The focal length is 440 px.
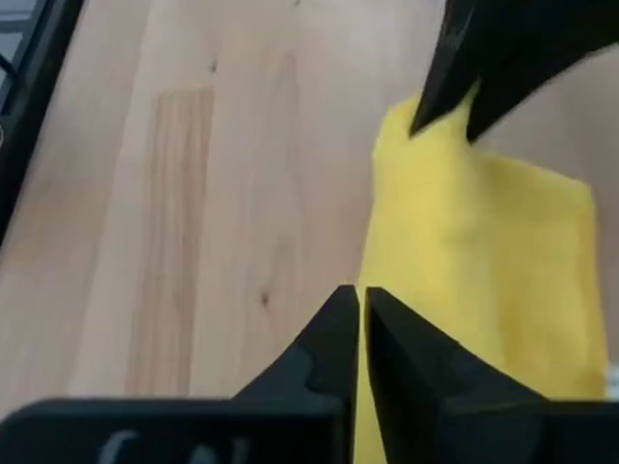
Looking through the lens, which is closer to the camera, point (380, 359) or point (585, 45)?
point (380, 359)

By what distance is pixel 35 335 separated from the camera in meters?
0.19

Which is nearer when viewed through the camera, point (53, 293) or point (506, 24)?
point (506, 24)

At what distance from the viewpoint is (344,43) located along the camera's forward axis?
0.846 ft

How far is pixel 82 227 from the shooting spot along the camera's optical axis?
212 mm

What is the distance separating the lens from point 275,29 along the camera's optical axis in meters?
0.27

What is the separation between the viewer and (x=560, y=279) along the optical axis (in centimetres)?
17.8

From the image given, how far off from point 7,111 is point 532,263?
0.907 ft

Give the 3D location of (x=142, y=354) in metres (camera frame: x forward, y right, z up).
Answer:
(0.180, -0.068, -0.049)

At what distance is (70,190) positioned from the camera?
0.22 metres

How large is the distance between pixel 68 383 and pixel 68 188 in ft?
0.32

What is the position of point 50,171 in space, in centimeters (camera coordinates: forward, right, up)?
(22.9, -13.3, 3.1)

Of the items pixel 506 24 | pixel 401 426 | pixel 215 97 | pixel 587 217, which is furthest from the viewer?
pixel 215 97

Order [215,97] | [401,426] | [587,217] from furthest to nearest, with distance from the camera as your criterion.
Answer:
[215,97] → [587,217] → [401,426]

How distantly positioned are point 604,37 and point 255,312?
15.9 cm

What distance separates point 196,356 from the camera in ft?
0.58

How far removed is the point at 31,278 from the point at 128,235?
4.6 cm

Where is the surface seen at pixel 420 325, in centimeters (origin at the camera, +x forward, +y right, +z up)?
(7.7, 2.0, -1.7)

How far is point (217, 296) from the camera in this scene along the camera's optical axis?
0.19 meters

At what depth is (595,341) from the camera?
166 mm

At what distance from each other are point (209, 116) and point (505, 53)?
0.15 m
